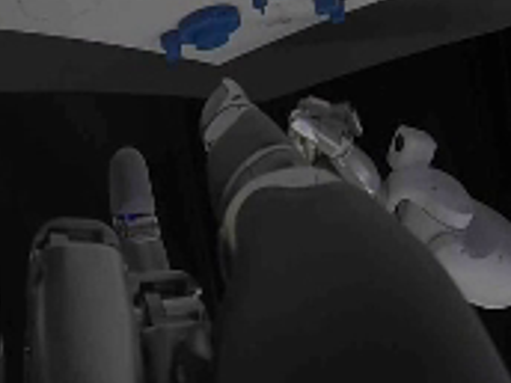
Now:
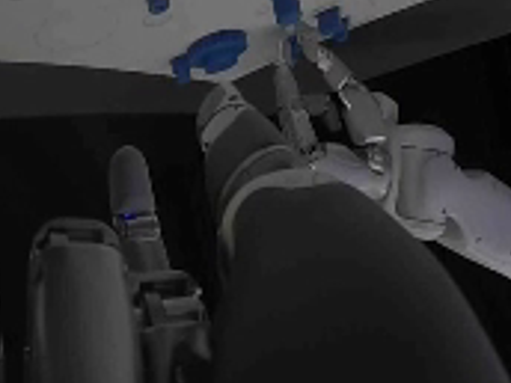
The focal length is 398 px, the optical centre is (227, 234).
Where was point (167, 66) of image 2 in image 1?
[157, 42]
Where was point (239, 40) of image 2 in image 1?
[231, 16]
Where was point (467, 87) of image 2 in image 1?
[462, 83]
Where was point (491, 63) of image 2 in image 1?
[486, 60]
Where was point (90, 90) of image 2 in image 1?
[77, 65]
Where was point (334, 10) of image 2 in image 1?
out of view
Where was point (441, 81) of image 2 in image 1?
[435, 76]
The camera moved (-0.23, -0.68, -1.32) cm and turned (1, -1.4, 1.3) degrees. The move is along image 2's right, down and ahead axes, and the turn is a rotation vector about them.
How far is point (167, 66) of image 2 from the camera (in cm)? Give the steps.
In image 1: (157, 42)
Lens distortion: too large to triangulate
Depth by eye ~ 40.8 cm
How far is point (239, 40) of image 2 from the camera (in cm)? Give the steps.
In image 1: (231, 16)
Lens distortion: too large to triangulate
Depth by eye ~ 36.2 cm
